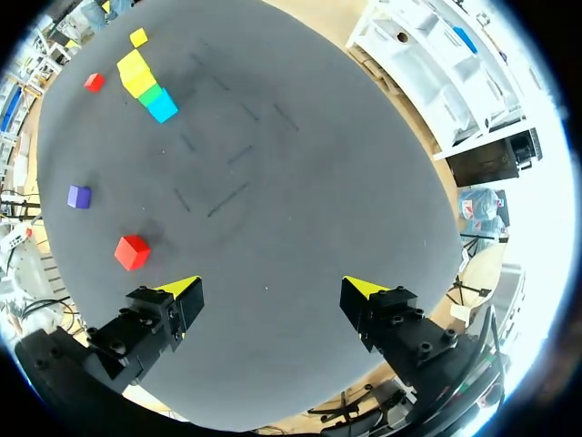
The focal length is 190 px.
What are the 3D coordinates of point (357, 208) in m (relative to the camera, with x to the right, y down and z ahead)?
(0.096, -0.006, 0.224)

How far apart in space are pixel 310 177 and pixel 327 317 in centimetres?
17.9

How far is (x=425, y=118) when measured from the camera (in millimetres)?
906

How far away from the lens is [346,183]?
22.3cm

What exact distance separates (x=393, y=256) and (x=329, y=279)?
99 mm

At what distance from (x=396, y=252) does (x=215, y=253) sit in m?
0.236

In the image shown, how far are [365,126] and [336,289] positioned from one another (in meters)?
0.221

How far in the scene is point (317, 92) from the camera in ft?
0.730

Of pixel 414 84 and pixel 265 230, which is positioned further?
pixel 414 84

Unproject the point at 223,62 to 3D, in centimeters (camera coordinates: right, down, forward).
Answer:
(-8.4, -22.3, 21.2)

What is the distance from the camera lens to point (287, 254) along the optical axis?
0.214m

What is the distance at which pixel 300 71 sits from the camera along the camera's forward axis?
22.1cm

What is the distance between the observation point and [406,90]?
88.5 cm

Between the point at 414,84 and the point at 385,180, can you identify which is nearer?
the point at 385,180

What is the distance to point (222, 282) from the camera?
0.206 meters

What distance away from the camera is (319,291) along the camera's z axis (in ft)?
0.713

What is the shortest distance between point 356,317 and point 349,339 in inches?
7.84

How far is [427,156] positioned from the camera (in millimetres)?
239

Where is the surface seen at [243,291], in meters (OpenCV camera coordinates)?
(-0.042, 0.092, 0.208)

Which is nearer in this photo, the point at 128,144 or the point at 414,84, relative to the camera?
the point at 128,144

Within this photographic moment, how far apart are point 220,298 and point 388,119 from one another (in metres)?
0.338
